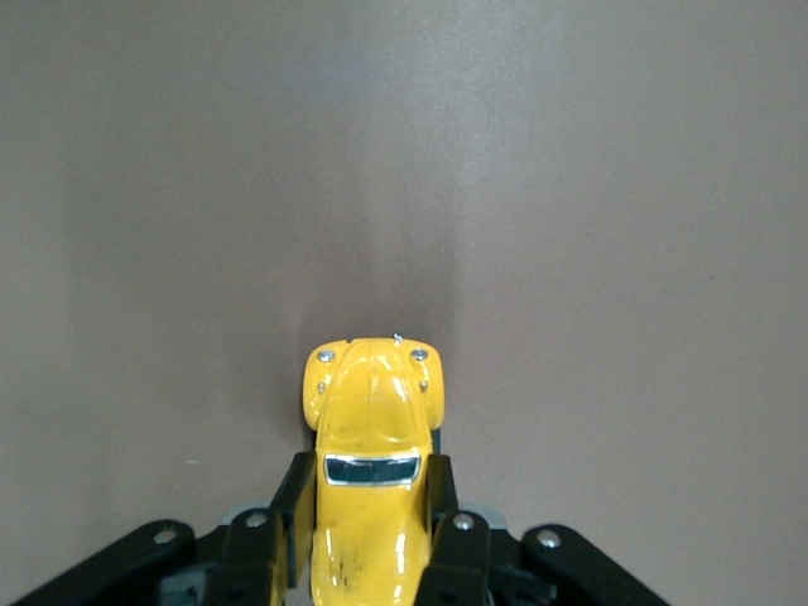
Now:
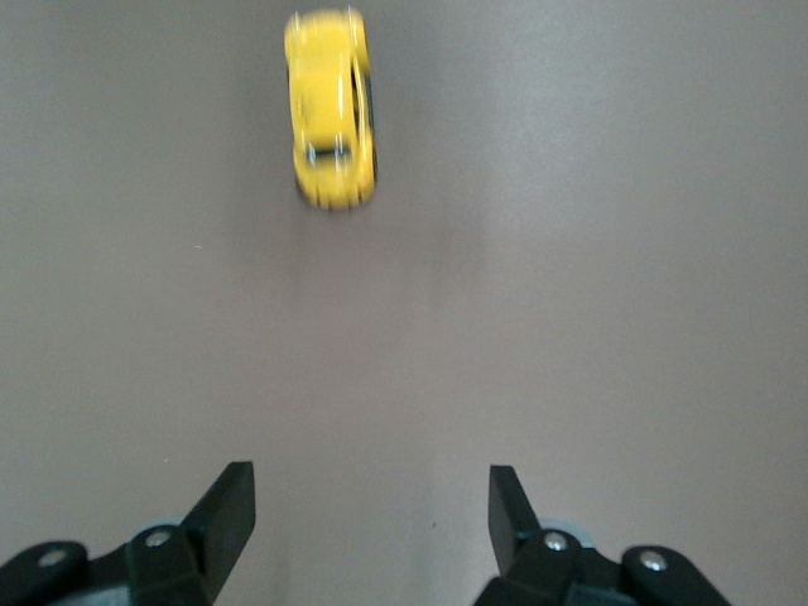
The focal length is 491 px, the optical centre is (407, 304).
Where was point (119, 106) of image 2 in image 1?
[17, 229]
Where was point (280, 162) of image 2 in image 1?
[330, 321]
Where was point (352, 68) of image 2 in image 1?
moved
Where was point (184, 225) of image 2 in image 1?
[168, 434]
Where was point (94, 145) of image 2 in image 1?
out of view
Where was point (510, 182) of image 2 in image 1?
[690, 338]
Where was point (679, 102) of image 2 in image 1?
out of view
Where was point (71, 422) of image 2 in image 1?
out of view
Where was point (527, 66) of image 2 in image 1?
[709, 160]
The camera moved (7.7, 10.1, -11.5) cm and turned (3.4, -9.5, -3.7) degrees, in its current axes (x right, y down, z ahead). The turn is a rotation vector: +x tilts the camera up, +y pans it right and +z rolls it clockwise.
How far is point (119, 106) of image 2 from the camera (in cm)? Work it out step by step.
Match in image 1: (17, 229)
Lens distortion: small
Without the rotation = (17, 229) rotated by (-3.4, 9.5, 3.7) degrees = (142, 245)
Shift in y = 245 − 106 = 139 px
Pixels from centre = 245 − 304 = -59 px
Depth = (focal length × move down − pixels from centre × move ahead) ÷ shift = (491 × 10.1 − (-59) × (-11.5)) ÷ 139 = (4959.1 − 678.5) ÷ 139 = 4280.6 ÷ 139 = 30.8 cm
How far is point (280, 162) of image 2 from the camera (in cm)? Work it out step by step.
Match in image 1: (330, 321)
Lens distortion: small
Without the rotation = (330, 321) rotated by (-3.4, 9.5, 3.7) degrees = (410, 348)
Shift in y = 348 − 162 = 186 px
Pixels from centre = 348 − 304 = 44 px
Depth = (focal length × move down − pixels from centre × move ahead) ÷ shift = (491 × 10.1 − 44 × (-11.5)) ÷ 186 = (4959.1 − (-506)) ÷ 186 = 5465.1 ÷ 186 = 29.4 cm
